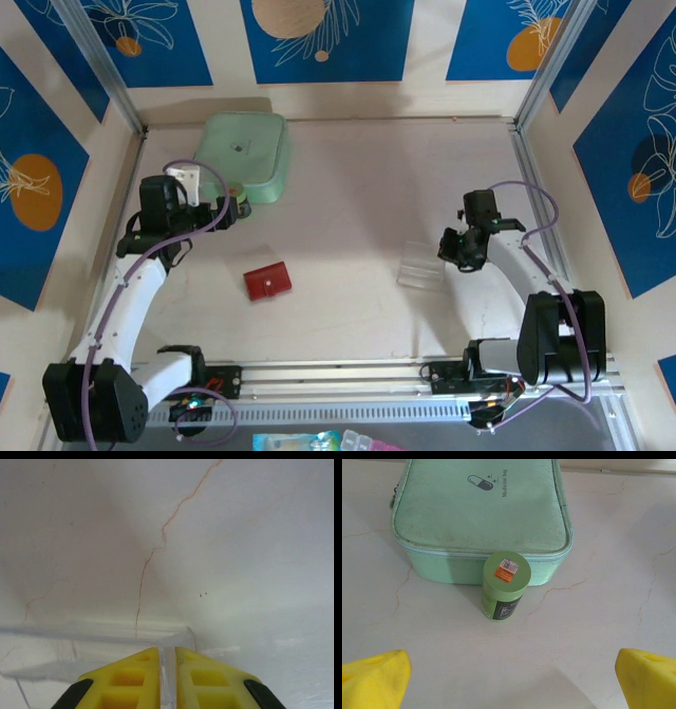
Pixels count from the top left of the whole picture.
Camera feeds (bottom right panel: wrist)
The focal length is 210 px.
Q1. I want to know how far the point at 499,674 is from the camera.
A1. 26.0cm

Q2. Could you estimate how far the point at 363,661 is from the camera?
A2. 7.9cm

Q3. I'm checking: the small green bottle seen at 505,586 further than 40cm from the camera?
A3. no

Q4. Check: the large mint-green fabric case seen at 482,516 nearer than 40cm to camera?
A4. yes

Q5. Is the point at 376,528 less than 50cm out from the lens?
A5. yes

